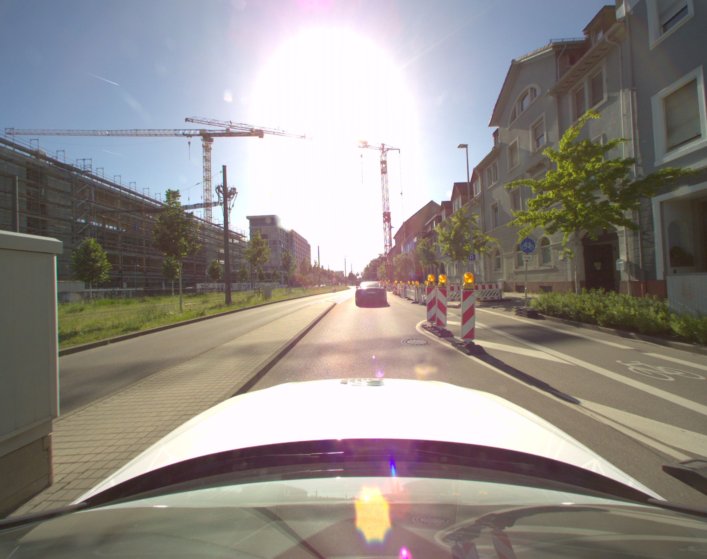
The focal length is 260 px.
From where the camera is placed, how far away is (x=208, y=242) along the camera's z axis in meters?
77.6

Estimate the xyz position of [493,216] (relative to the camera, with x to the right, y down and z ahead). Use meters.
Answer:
(11.55, -5.15, 22.59)

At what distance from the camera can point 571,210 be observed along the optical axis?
27.9ft

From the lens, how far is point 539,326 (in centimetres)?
780

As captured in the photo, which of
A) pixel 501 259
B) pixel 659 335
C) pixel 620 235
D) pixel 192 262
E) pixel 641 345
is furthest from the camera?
pixel 192 262

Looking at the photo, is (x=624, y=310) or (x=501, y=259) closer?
(x=624, y=310)

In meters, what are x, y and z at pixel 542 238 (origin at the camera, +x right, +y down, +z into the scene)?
(11.37, -2.39, 16.38)

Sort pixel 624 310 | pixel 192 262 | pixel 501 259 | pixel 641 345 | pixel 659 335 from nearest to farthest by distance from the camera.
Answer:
pixel 641 345
pixel 659 335
pixel 624 310
pixel 501 259
pixel 192 262

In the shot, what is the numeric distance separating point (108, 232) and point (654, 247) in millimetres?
67094

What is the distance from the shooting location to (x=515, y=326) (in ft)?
26.1

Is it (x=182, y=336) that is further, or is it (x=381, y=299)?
(x=381, y=299)

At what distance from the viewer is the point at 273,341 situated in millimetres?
6258

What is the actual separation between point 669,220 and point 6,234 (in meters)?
16.2

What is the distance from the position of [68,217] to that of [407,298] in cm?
5345

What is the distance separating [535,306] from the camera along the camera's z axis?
400 inches

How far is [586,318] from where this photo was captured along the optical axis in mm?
7900

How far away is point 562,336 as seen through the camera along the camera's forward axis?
21.6ft

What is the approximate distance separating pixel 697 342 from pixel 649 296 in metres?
2.06

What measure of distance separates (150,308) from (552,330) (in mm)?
11698

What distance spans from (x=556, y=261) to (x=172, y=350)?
1826 centimetres

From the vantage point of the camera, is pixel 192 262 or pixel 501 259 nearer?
pixel 501 259

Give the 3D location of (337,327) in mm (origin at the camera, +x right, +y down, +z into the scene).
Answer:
(-675, 1572, 8471)

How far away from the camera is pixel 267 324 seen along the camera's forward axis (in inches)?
347
